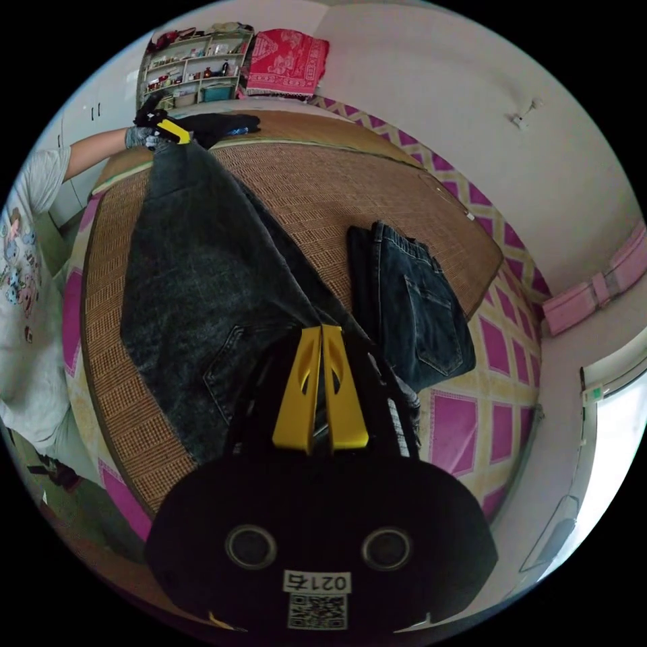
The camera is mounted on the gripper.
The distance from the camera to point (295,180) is 20.3 in.
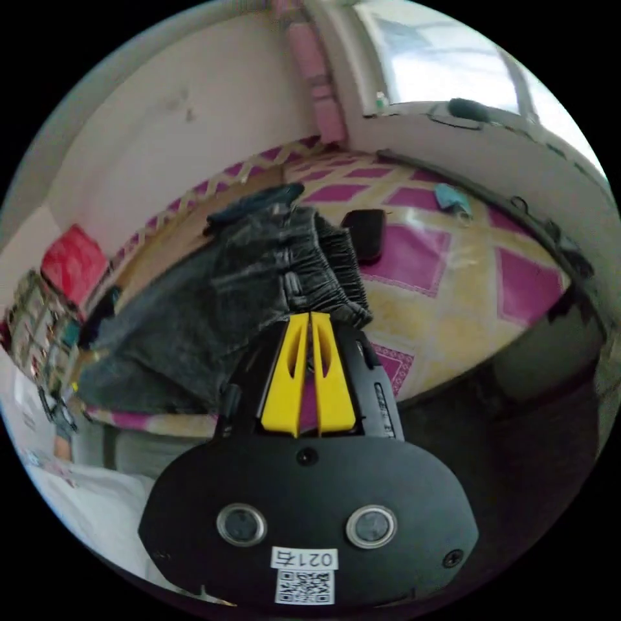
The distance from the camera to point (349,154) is 45.4 in.
